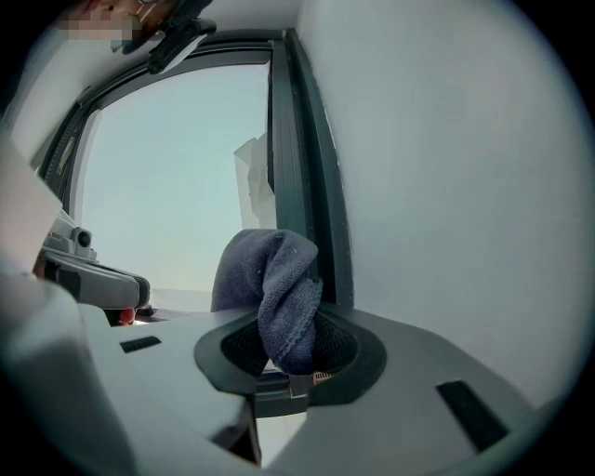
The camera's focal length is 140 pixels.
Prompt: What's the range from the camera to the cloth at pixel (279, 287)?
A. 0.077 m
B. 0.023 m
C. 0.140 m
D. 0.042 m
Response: A.

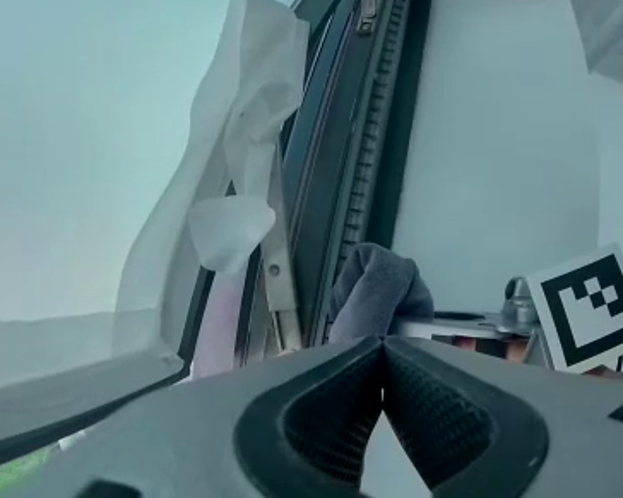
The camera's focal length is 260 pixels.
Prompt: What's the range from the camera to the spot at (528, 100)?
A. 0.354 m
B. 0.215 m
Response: B.

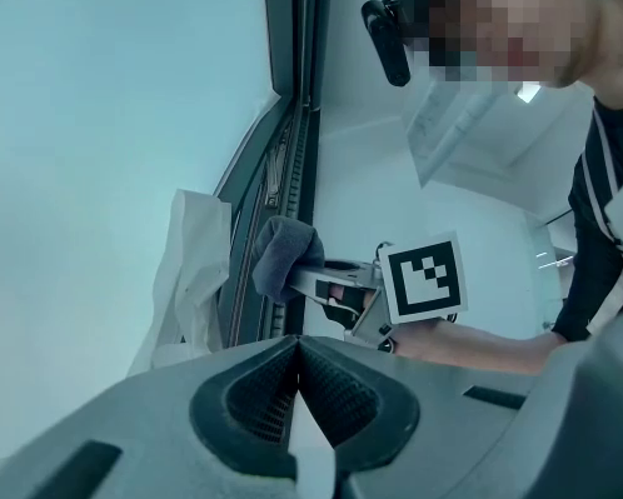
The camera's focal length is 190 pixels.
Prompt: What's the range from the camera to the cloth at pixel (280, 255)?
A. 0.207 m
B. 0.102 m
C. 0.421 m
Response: A.

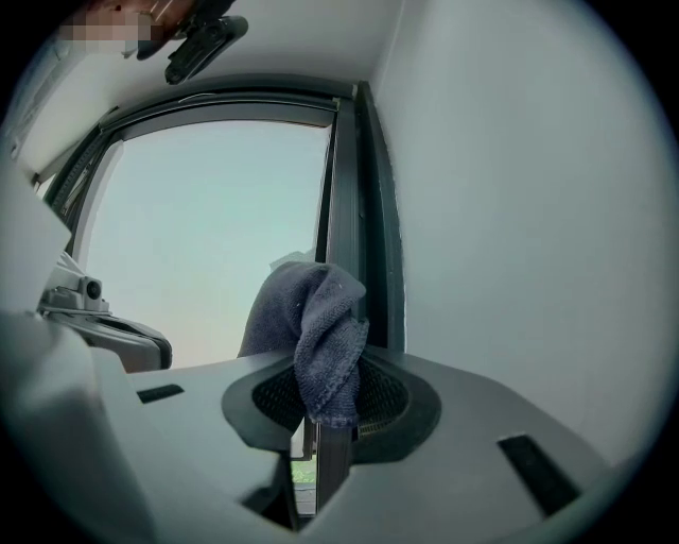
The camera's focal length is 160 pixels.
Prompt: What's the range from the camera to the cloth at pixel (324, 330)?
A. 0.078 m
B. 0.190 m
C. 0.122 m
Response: A.

